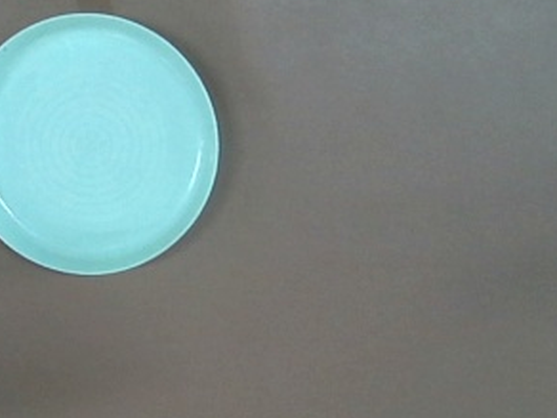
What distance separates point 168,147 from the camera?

53.5 centimetres.

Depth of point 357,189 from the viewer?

55.9 centimetres.

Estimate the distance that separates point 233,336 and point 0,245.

18.9 centimetres.

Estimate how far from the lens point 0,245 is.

52.9 centimetres.

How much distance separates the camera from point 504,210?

57.4 centimetres.

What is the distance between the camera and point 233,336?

56.2 centimetres.

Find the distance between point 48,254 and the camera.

53.0 centimetres.

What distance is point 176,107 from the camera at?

53.1 centimetres.

